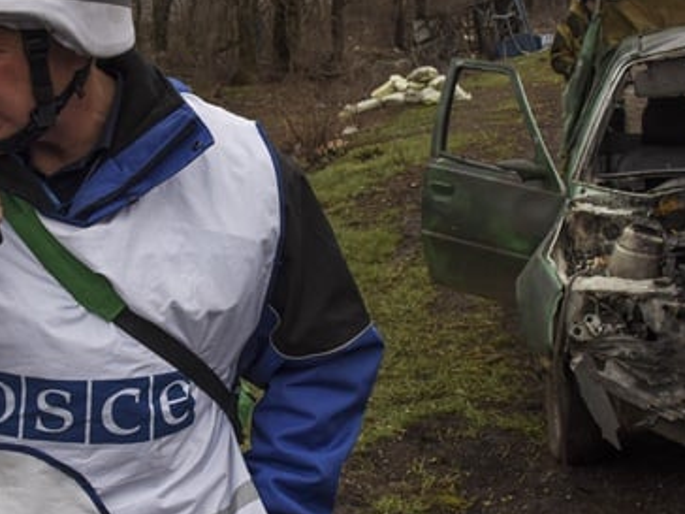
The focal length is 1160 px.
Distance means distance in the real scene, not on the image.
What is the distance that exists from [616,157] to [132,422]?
14.7 ft

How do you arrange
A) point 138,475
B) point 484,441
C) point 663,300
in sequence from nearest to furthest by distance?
point 138,475 < point 663,300 < point 484,441

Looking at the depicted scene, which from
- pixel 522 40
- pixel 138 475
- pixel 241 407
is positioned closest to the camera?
pixel 138 475

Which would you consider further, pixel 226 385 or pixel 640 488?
pixel 640 488

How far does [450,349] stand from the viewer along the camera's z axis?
6.60 m

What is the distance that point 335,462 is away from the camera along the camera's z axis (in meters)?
1.79

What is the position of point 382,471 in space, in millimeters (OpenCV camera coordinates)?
(174, 925, 5020)

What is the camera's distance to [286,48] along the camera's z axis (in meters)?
24.5

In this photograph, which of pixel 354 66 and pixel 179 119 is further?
pixel 354 66

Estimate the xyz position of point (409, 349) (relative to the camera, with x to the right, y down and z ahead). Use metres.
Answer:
(0.38, 0.53, 6.67)

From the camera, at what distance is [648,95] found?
5.57 meters

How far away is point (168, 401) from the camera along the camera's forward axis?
1572 mm

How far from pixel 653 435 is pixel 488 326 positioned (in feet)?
6.11

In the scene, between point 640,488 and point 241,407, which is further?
point 640,488

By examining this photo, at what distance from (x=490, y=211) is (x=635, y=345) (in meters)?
1.53

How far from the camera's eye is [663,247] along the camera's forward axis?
441 centimetres

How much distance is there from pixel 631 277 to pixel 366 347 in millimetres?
2700

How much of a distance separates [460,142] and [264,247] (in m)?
11.9

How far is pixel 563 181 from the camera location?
5.28 m

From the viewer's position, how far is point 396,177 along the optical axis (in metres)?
11.7

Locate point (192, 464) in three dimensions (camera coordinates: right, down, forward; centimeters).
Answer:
(-21, 28, 160)

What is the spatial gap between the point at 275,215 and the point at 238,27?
21889 mm

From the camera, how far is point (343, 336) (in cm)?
179
